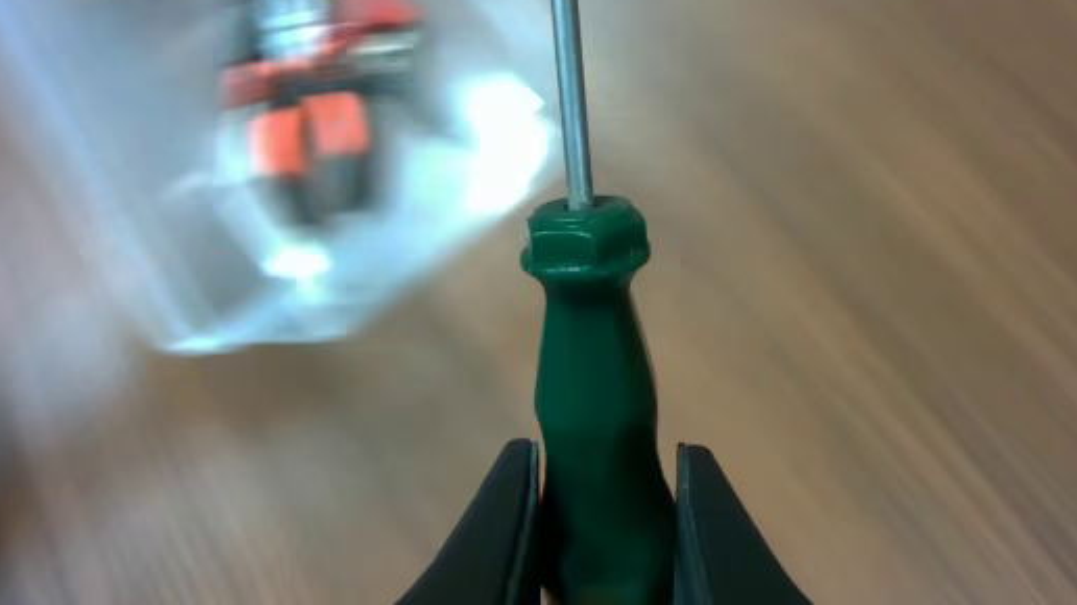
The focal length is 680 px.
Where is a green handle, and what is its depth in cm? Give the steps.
Pixel: (606, 507)
Opposite edges: (536, 407), (655, 399)
Span in the image = sqrt((655 - 536)^2 + (407 - 399)^2) = 119 px
Real span ≈ 1.5 cm
Distance from the camera = focal length * real span / span in the image = 680 * 1.5 / 119 = 8.6 cm
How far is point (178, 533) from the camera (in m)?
0.326
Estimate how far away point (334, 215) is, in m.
0.354
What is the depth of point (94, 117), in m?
0.384
